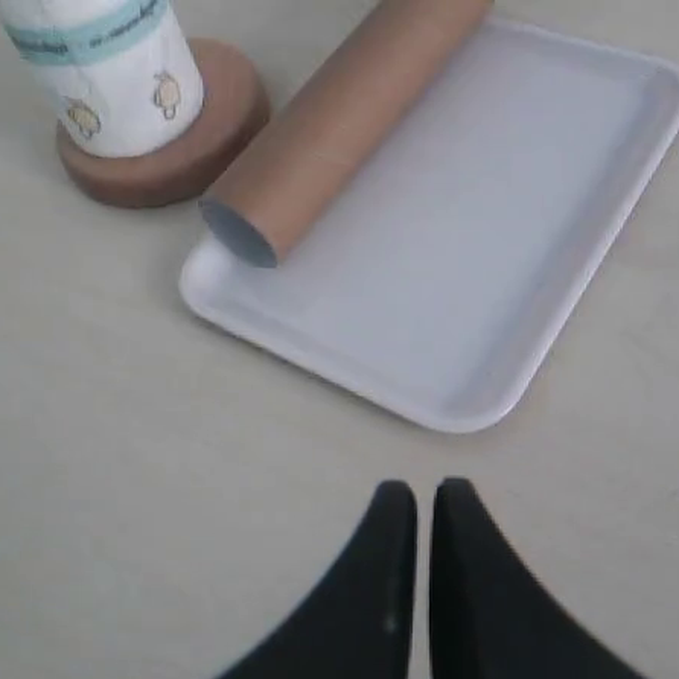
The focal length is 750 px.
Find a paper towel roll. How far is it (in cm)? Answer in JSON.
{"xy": [114, 64], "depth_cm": 40.3}
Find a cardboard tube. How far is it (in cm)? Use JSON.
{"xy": [300, 163], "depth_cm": 39.4}
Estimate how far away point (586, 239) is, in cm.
38.4
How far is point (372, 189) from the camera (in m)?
0.427
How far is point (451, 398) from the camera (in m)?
0.349
